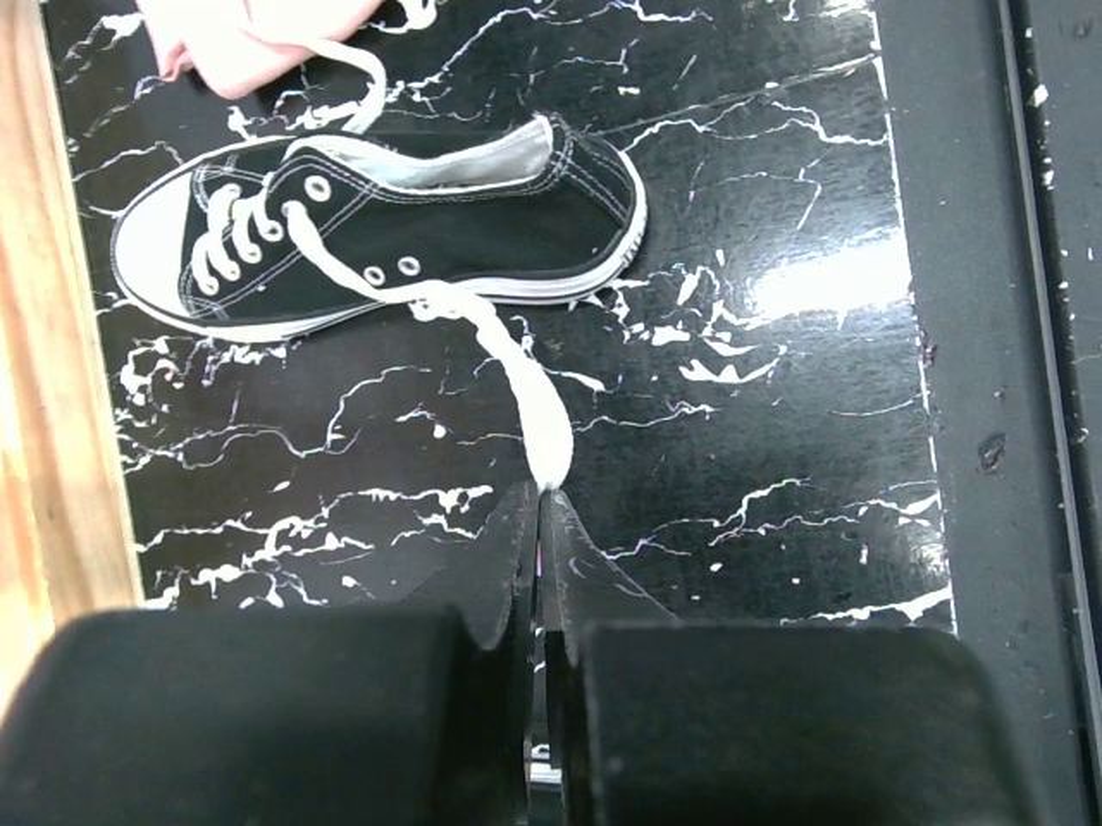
8 cm: is the black canvas sneaker near (529, 215) wider than that? Answer yes or no.

No

I want to know how far the pink cloth is from the camera.

The pink cloth sits about 30.8 cm away.

distance camera the black canvas sneaker near (529, 215)

The black canvas sneaker near (529, 215) sits about 22.6 cm away.

